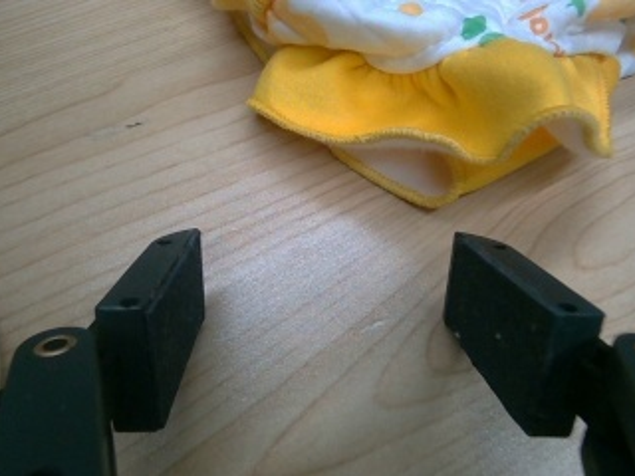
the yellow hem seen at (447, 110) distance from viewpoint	5 inches
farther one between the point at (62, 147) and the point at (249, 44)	the point at (249, 44)
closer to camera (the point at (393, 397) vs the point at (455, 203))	the point at (393, 397)
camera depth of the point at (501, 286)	3 inches
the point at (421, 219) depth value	5 inches
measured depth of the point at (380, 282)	4 inches
